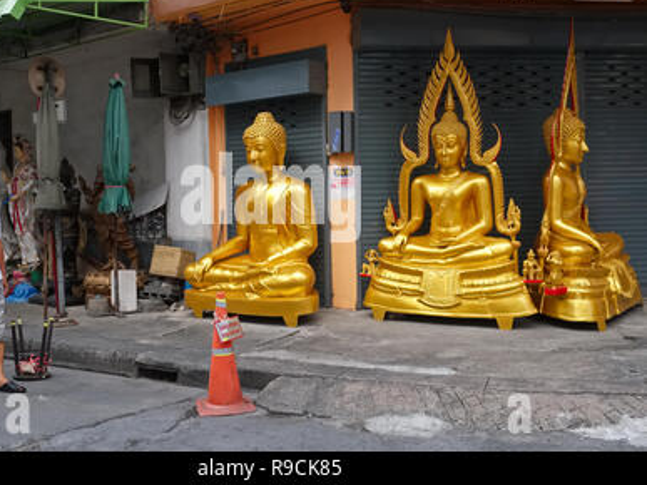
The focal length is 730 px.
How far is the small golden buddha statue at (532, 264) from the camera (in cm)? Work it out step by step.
Edges: (530, 248), (533, 284)
Actual size ≈ 35.9 cm
Size in pixels = √((533 - 530)² + (284 - 248)²) = 36 px
Distance = focal length · actual size / size in pixels = 730 · 35.9 / 36 = 728.0 cm
